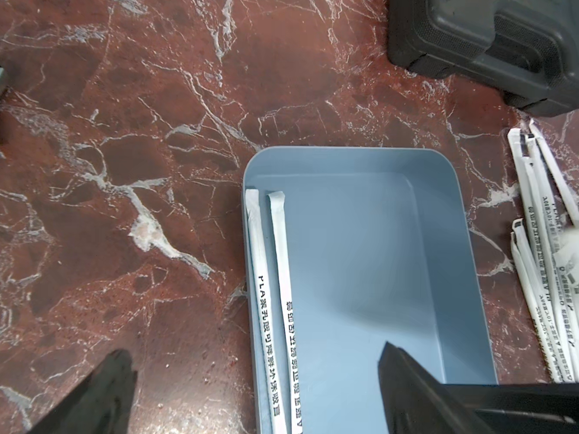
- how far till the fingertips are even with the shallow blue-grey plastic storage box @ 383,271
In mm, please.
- 133 mm
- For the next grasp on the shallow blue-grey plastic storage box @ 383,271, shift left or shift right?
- Right
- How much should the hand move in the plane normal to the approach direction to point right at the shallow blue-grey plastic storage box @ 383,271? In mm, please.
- 109 mm to the right; 80 mm down
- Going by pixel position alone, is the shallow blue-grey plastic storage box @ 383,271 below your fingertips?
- No
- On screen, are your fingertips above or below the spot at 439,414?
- Above
